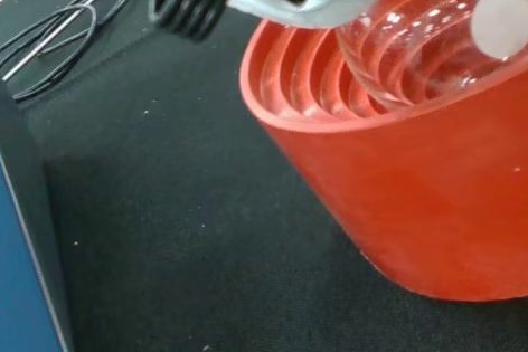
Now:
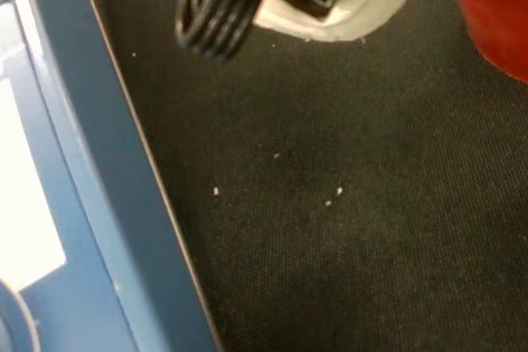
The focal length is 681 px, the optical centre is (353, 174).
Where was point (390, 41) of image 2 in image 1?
[309, 216]
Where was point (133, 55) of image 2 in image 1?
[75, 243]
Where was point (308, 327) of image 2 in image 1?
out of view
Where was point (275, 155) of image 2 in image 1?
[205, 348]
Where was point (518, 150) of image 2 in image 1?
[428, 329]
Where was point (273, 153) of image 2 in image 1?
[203, 345]
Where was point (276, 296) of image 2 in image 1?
out of view
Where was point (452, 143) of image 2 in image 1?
[368, 324]
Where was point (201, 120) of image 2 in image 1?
[135, 311]
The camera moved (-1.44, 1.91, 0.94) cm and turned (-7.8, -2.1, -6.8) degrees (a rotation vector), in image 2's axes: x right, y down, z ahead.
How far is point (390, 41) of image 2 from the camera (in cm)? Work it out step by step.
In image 1: (309, 216)
Lens distortion: small
Without the rotation = (309, 216) rotated by (7.8, 2.1, 6.8) degrees = (335, 119)
Parallax in y = 119 - 41 = 78 px
Pixels from centre = 119 - 174 = -55 px
Depth = (focal length * move down - pixels from centre * move ahead) / parallax = (681 * 1.91 - (-55) * 0.94) / 78 = (1300.71 - (-51.7)) / 78 = 1352.41 / 78 = 17.3 cm
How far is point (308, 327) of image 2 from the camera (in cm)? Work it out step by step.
In image 1: out of view, so can't triangulate
Depth ~ 12.3 cm
